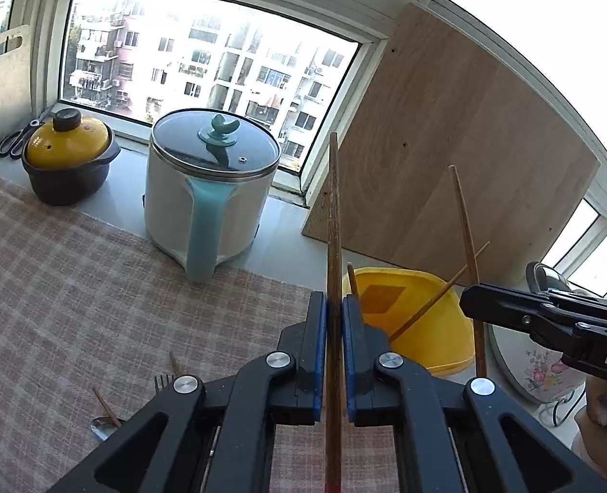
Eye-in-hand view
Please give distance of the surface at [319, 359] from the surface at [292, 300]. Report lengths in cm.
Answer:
approx. 32.0 cm
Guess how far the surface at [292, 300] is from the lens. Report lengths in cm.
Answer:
approx. 39.8 cm
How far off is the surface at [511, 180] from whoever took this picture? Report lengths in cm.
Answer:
approx. 43.5 cm
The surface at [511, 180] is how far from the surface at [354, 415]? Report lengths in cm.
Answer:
approx. 54.0 cm
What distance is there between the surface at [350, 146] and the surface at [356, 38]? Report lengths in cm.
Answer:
approx. 18.6 cm
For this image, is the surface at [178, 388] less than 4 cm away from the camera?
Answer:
no
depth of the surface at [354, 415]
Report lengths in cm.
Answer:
approx. 7.0 cm
